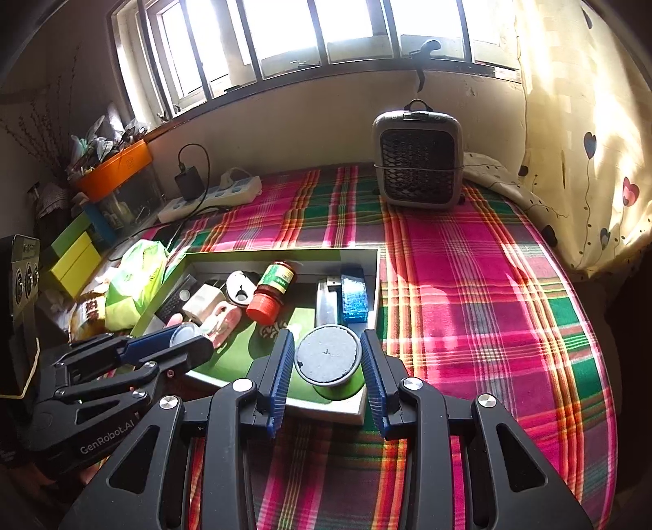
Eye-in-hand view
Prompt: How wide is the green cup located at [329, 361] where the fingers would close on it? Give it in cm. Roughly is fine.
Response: Around 3 centimetres, I'd say.

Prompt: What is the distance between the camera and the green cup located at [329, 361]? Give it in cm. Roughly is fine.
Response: 10 centimetres from the camera.

